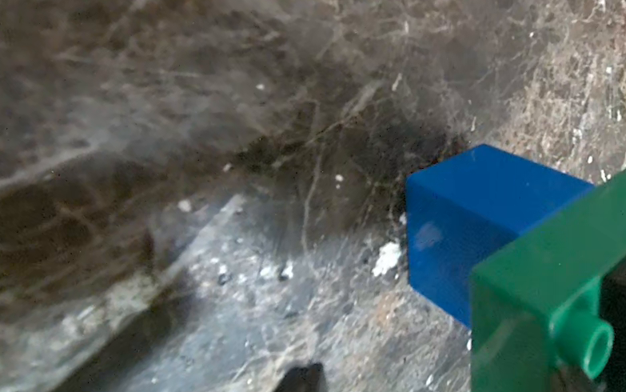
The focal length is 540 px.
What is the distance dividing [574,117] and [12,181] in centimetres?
17.9

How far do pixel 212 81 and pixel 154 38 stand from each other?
0.012m

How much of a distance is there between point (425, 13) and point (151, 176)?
73 millimetres

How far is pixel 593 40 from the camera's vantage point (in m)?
0.188

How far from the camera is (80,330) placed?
0.104 meters

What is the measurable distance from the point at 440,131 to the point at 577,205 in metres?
0.044

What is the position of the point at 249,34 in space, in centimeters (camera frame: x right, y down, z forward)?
(-1.2, -2.9, 10.4)

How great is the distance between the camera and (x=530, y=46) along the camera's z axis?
0.533 ft

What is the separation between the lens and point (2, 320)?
96mm

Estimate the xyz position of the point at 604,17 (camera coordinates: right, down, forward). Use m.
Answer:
(0.116, -0.066, 0.189)

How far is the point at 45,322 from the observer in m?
0.100

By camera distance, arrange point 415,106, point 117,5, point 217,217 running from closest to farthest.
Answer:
point 117,5
point 217,217
point 415,106

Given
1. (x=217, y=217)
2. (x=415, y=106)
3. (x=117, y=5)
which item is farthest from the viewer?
(x=415, y=106)

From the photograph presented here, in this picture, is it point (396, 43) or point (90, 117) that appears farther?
point (396, 43)

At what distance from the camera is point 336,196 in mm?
129

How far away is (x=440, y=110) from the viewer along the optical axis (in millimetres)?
144

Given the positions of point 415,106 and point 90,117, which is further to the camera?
point 415,106

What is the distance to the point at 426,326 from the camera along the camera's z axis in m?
0.167

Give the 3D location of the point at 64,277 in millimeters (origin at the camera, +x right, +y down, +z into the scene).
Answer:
(-38, 11, 99)

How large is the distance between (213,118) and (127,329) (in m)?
0.037

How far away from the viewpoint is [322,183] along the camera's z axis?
0.126m

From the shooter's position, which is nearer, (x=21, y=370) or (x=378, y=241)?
(x=21, y=370)
